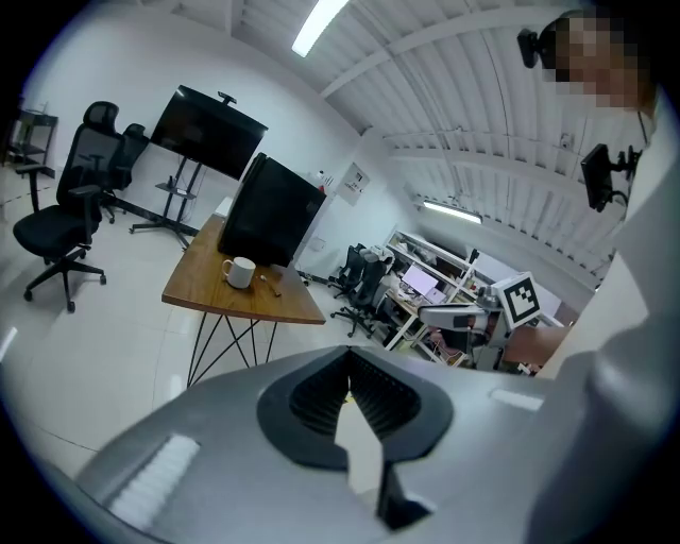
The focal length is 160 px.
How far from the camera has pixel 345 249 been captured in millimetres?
3122

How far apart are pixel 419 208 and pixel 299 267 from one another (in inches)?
136.73

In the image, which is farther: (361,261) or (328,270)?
(328,270)

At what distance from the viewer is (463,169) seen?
5.997ft

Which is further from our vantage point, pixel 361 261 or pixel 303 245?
pixel 361 261

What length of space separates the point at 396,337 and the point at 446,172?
2.760 meters

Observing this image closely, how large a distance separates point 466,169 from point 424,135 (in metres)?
0.798

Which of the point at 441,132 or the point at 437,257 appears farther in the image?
the point at 437,257

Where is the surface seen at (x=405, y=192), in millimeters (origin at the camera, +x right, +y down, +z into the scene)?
(1432, -1754, 3337)

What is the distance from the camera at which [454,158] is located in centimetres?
161.3

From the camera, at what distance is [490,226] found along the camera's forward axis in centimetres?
235.1

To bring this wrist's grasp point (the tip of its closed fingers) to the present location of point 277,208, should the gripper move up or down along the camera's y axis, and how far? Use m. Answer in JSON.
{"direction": "up", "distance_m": 0.340}

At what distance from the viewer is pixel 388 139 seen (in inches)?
91.02

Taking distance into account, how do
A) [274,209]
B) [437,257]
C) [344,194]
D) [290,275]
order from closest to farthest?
1. [274,209]
2. [290,275]
3. [344,194]
4. [437,257]

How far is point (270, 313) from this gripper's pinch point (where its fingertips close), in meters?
0.492

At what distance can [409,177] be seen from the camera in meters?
3.057

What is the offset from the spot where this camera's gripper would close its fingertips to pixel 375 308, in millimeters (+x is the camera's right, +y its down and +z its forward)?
(400, 440, 1831)

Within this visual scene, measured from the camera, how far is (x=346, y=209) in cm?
268.2

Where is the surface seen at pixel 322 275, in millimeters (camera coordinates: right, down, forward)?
(-395, 127, 3083)

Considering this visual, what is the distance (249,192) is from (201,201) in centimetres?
182.7

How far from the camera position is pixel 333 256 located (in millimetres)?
3020

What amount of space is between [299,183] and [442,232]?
13.025ft

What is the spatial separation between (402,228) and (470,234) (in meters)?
1.638

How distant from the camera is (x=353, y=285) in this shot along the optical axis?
2.676 metres

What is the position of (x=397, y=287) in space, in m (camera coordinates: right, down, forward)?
(0.717, 0.238, 2.017)

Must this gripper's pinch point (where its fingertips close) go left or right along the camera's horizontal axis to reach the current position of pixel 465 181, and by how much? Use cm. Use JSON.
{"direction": "right", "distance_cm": 198.0}

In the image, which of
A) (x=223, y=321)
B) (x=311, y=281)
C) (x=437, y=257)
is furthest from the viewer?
(x=437, y=257)
